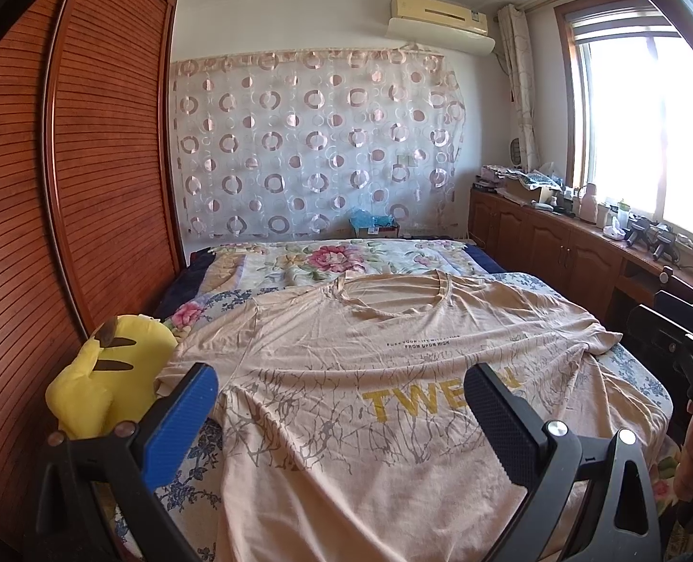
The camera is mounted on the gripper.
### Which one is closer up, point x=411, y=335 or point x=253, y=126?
Point x=411, y=335.

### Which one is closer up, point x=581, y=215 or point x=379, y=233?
Point x=581, y=215.

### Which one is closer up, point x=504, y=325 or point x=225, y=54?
Point x=504, y=325.

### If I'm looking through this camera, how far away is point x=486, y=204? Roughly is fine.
2.0 m.

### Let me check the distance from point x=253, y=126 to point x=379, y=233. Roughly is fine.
1.2 m.

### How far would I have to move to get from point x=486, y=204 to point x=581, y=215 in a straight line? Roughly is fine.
0.8 m.

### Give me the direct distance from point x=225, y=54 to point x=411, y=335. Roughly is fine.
2.3 m.

